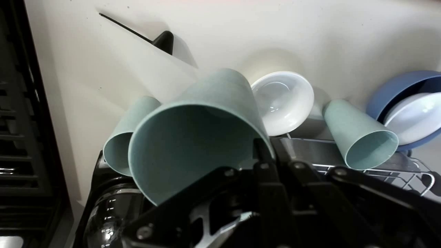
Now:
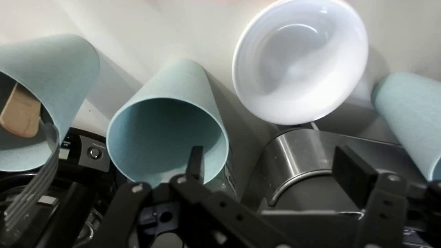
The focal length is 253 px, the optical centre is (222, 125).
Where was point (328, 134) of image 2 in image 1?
[296, 140]
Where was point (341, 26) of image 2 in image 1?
[299, 83]
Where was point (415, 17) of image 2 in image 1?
[340, 72]
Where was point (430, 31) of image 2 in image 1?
[350, 78]
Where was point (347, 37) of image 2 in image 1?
[302, 88]
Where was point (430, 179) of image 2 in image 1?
[345, 162]
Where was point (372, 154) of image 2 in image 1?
[320, 150]
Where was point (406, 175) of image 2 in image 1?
[336, 161]
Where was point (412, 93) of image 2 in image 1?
[339, 116]
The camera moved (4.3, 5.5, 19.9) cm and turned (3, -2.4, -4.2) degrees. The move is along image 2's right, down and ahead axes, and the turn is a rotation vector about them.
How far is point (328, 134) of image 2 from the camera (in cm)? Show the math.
In image 1: (296, 140)
Lens distortion: small
With the camera's turn undone = (296, 140) rotated by (-3, 2.4, 4.2) degrees = (306, 160)
Parallax in y = 160 − 134 = 26 px
Pixels from centre = 160 − 125 = 35 px
Depth = (focal length × move down − pixels from centre × move ahead) / parallax = (253 × 5.5 − 35 × 19.9) / 26 = (1391.5 − 696.5) / 26 = 695 / 26 = 26.7 cm
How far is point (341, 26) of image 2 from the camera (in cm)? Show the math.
In image 1: (299, 83)
Lens distortion: small
With the camera's turn undone = (299, 83) rotated by (-3, 2.4, 4.2) degrees = (313, 102)
Parallax in y = 102 − 26 = 76 px
Pixels from centre = 102 − 125 = -23 px
Depth = (focal length × move down − pixels from centre × move ahead) / parallax = (253 × 5.5 − (-23) × 19.9) / 76 = (1391.5 − (-457.7)) / 76 = 1849.2 / 76 = 24.3 cm
